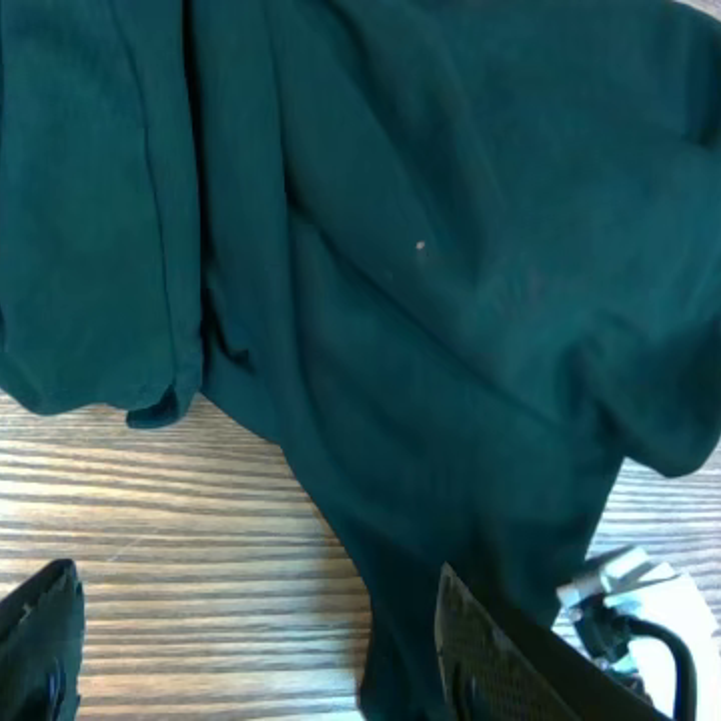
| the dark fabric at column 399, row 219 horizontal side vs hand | right |
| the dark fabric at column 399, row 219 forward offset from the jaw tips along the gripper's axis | 15.6cm |
